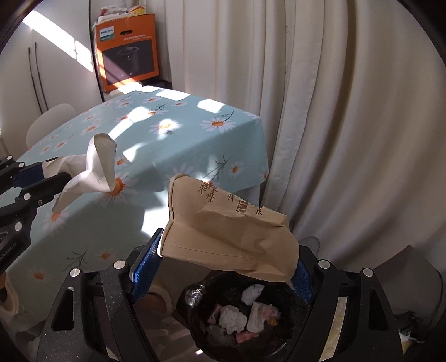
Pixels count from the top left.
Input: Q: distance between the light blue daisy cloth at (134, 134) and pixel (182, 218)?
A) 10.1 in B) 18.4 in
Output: A) 10.1 in
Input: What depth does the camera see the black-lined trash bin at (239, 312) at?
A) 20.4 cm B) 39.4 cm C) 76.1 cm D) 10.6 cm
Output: B) 39.4 cm
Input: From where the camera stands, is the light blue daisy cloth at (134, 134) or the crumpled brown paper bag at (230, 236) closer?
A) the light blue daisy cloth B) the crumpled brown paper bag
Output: B) the crumpled brown paper bag
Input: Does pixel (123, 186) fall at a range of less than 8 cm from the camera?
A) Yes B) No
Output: B) No
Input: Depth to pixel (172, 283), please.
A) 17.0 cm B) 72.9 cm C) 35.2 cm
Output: B) 72.9 cm
